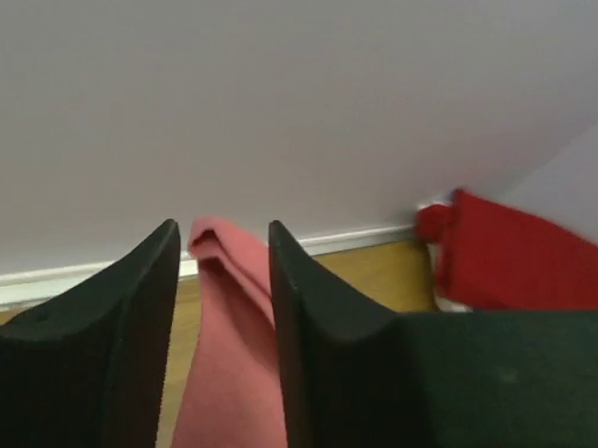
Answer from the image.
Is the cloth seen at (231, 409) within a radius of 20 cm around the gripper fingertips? yes
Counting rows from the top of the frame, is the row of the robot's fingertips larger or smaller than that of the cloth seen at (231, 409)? smaller
